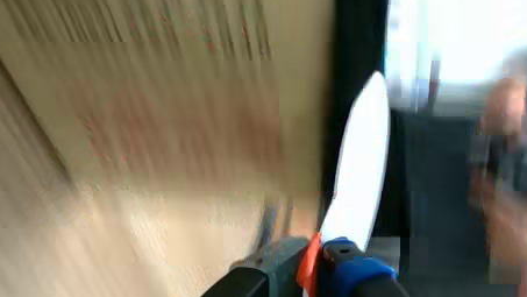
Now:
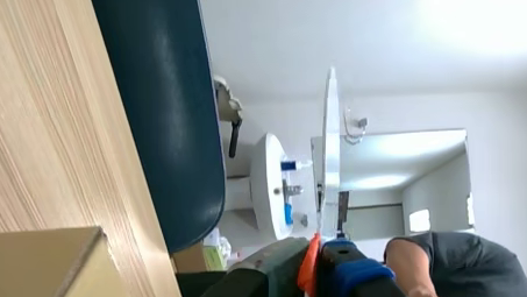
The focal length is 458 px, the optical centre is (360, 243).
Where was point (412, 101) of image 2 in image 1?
out of view
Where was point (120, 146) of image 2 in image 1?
out of view
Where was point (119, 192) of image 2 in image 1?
out of view
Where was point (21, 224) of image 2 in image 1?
out of view
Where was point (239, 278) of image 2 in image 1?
on the gripper
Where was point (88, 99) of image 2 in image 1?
out of view
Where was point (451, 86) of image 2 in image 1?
out of view
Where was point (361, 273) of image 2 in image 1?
on the gripper
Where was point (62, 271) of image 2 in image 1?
out of view
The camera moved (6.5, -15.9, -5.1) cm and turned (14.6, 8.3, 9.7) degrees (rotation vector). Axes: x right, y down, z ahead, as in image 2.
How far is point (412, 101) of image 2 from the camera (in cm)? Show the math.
Match in image 1: out of view, so can't triangulate
Depth ≈ 272.5 cm
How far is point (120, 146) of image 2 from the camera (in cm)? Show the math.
Match in image 1: out of view, so can't triangulate
Depth ≈ 44.9 cm
